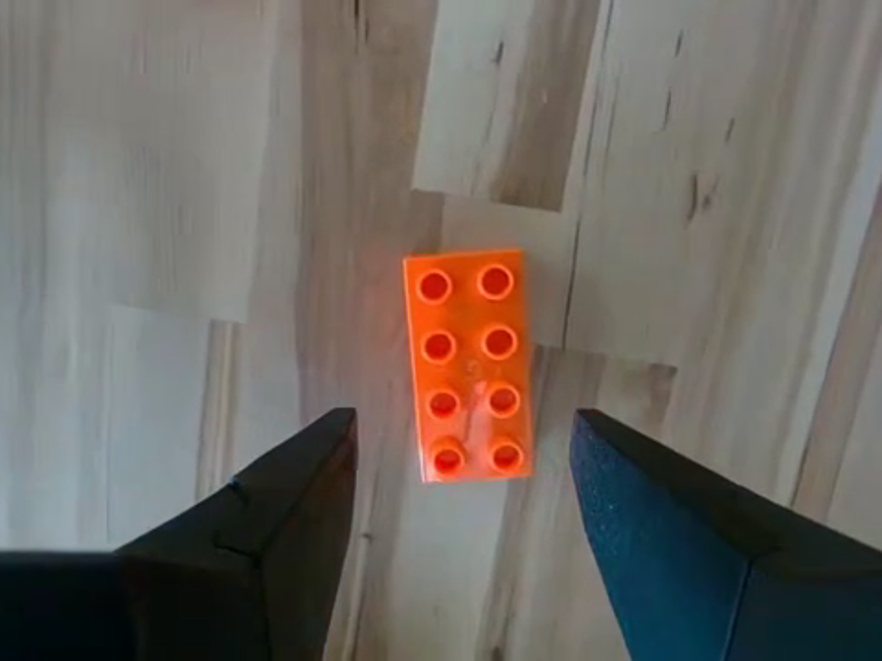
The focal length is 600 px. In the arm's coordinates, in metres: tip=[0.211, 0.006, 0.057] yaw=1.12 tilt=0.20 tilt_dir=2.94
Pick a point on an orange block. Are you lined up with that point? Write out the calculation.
Orange block: at (465, 285)
Spot straight below the gripper: (467, 377)
Gap right in the image ≈ -0.001 m
Gap up in the image ≈ 0.024 m
Image right, in the arm's axes = (cos(yaw), sin(yaw)) = (cos(1.12), sin(1.12)) = (0.436, 0.900)
Image up, in the arm's axes = (-sin(yaw), cos(yaw)) = (-0.900, 0.436)
Move = gap right × image right + gap up × image up = -0.001 × (0.436, 0.900) + 0.024 × (-0.900, 0.436) = (-0.022, 0.010) m
Target = tip + move = (0.211, 0.006) + (-0.022, 0.010) = (0.189, 0.016) m
Distance to move = √((-0.022)² + 0.010²) = 0.024 m
Lined up (within 0.02 m)? 0.024 ≥ 0.02, so no
